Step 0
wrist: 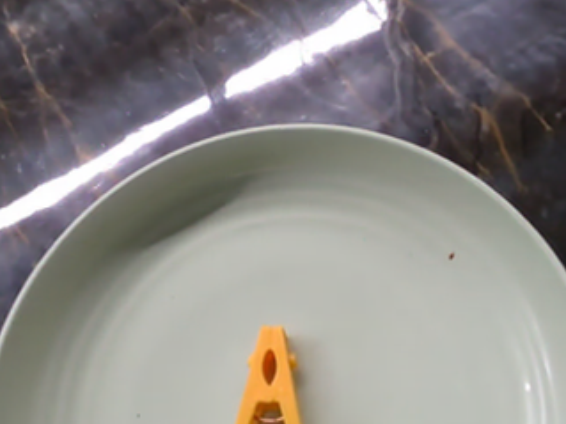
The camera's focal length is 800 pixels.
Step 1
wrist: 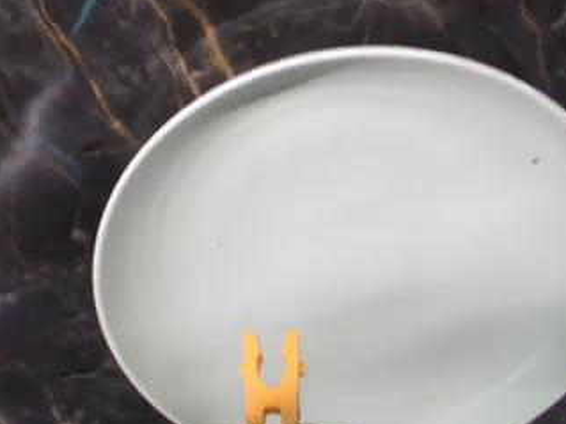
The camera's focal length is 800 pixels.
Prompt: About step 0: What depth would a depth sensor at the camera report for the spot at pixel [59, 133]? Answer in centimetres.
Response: About 34.2 centimeters.

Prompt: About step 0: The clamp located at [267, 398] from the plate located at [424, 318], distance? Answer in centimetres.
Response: About 6.2 centimeters.

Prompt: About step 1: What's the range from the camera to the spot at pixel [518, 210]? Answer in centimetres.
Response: About 30.6 centimeters.

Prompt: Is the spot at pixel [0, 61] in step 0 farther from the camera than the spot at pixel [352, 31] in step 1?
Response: Yes.

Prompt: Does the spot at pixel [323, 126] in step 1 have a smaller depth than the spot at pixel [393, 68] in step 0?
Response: Yes.

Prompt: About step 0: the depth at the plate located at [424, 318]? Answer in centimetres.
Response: About 28.1 centimeters.

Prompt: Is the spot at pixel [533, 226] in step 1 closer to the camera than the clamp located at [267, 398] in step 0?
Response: No.

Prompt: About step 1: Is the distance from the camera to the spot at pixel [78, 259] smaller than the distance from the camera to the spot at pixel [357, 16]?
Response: No.

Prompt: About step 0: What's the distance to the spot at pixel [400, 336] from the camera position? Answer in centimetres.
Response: About 28.0 centimeters.

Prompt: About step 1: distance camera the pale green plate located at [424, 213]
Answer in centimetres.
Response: About 31.0 centimeters.

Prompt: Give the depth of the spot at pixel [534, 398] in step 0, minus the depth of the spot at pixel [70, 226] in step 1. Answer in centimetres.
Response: -5.7 centimeters.

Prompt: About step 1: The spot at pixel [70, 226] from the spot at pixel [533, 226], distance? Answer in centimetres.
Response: About 18.1 centimeters.

